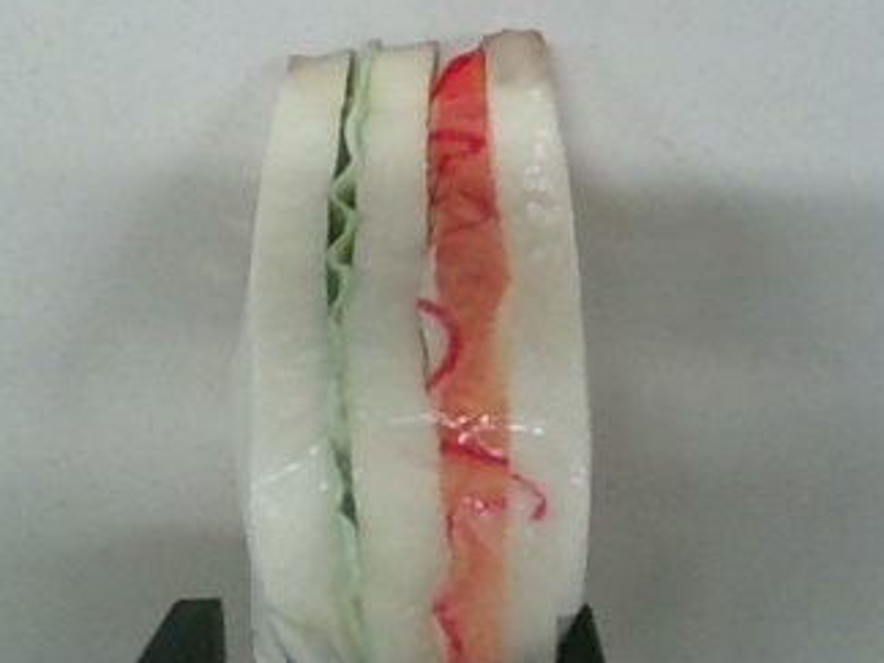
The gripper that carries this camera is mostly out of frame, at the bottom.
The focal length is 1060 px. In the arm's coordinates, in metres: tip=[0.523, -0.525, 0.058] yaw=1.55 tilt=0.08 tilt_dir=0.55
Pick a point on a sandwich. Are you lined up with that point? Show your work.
Sandwich: pixel (418, 547)
Going straight down, the gripper lands at: (387, 650)
Offset right in the picture ≈ 0.004 m
Offset up in the picture ≈ 0.026 m
Picture right, in the arm's axes = (cos(yaw), sin(yaw)) = (cos(1.55), sin(1.55)) = (0.021, 1.000)
Picture up, in the arm's axes = (-sin(yaw), cos(yaw)) = (-1.000, 0.021)
Move = offset right × picture right + offset up × picture up = 0.004 × (0.021, 1.000) + 0.026 × (-1.000, 0.021) = (-0.026, 0.005) m
Target = tip + move = (0.523, -0.525) + (-0.026, 0.005) = (0.497, -0.520) m
Length of the move = √((-0.026)² + 0.005²) = 0.026 m
Lined up (within 0.02 m)? 0.026 ≥ 0.02, so no
